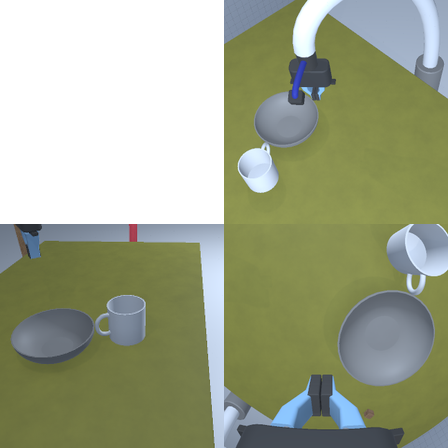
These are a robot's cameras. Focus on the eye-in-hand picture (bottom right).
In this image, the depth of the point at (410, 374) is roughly 31.0 cm.
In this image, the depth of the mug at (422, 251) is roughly 26.6 cm.
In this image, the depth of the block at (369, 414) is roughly 39.9 cm.
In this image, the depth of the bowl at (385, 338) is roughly 33.4 cm.
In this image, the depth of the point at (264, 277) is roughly 28.9 cm.
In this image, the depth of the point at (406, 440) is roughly 49.7 cm.
